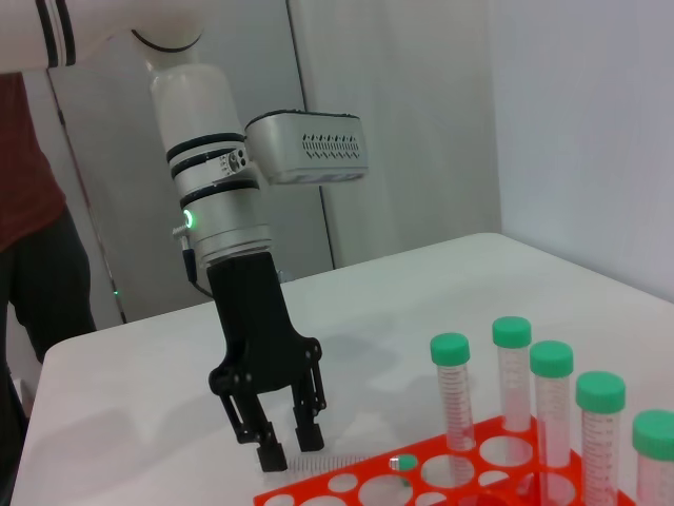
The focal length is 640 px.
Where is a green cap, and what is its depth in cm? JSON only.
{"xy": [654, 426], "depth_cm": 26.1}
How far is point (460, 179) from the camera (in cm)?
138.4
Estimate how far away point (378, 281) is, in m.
0.802
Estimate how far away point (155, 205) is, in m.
2.292
